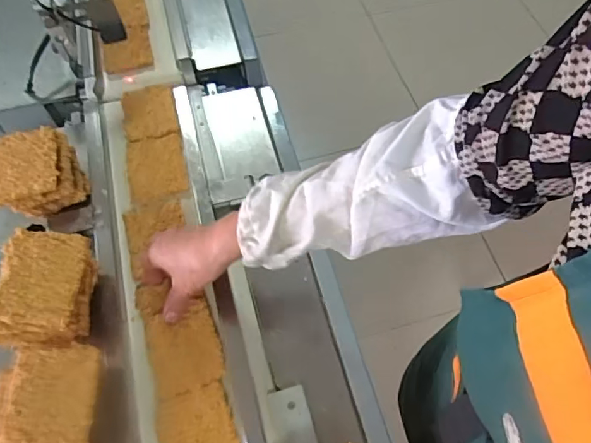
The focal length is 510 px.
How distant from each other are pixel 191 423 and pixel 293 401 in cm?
9.9

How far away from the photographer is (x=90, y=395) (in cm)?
44.6

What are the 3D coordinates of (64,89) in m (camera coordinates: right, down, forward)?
(-0.321, -0.183, 0.746)

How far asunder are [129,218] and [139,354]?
158 millimetres

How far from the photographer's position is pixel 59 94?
740mm

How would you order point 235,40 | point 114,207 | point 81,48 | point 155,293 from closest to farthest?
point 155,293
point 114,207
point 81,48
point 235,40

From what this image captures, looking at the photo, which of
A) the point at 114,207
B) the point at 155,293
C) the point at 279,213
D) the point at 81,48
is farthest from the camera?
the point at 81,48

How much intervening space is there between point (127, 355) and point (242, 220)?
221 mm

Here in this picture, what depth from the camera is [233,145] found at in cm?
67.6

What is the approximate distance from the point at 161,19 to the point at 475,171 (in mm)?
628

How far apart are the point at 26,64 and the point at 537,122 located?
0.729m

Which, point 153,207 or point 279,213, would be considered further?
point 153,207

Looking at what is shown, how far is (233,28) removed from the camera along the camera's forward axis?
2.600 ft

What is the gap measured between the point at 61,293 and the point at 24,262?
0.045 m

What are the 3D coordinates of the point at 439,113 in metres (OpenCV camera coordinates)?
(0.103, -0.078, 0.357)

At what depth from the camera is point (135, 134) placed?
0.674m

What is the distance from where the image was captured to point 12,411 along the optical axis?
0.435 meters

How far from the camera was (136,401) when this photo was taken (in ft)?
1.755

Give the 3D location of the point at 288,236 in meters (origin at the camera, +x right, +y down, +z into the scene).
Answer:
(-0.005, 0.013, 0.431)

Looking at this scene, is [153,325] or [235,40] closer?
[153,325]

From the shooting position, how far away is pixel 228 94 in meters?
0.713

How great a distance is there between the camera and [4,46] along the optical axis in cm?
79.2

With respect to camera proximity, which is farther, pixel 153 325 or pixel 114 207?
pixel 114 207
